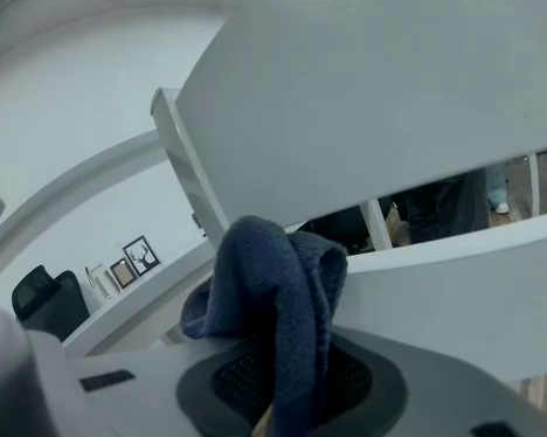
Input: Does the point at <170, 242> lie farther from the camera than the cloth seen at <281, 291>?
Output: yep
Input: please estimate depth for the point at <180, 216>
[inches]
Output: 43.6 in
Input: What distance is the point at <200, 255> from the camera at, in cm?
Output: 21.8 cm
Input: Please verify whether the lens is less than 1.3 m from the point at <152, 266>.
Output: yep
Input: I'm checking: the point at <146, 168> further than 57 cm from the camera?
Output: yep
